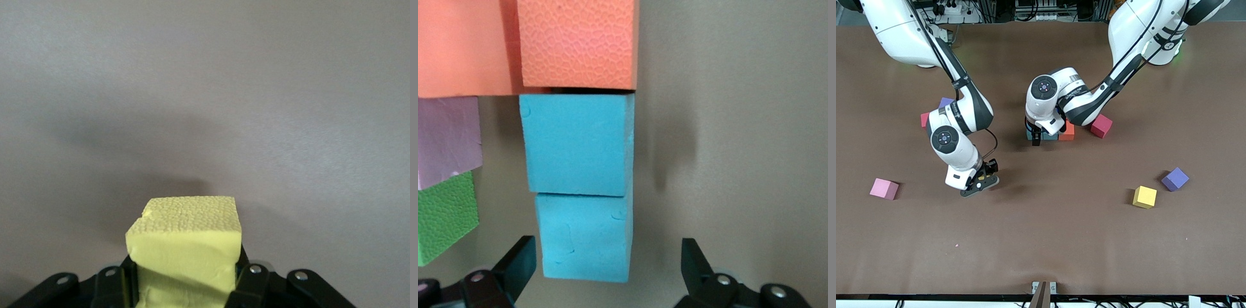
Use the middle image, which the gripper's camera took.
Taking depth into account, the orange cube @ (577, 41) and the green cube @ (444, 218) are 17.3 centimeters apart.
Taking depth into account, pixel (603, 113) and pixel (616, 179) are 3.9 centimeters apart.
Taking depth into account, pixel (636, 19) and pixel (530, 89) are 7.2 centimeters apart.
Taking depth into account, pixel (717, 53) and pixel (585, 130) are 11.2 centimeters apart.
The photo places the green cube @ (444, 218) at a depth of 19.3 centimeters.
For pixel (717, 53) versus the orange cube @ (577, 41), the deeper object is pixel (717, 53).
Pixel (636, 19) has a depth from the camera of 13.9 centimeters.
